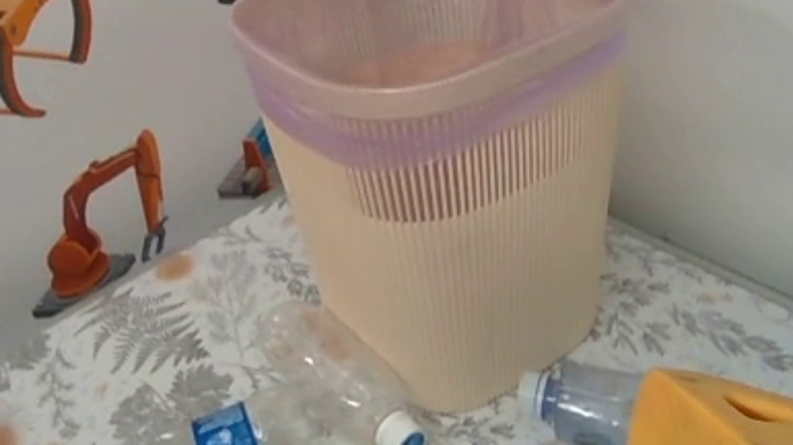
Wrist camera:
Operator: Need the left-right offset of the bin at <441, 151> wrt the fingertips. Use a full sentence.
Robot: To line the gripper up with the bin at <441, 151>, it needs to move 8.7 cm right.
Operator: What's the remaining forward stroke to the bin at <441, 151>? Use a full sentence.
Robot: Depth-wise, along the approach, the bin at <441, 151> lies in front of the fingers by 35.9 cm.
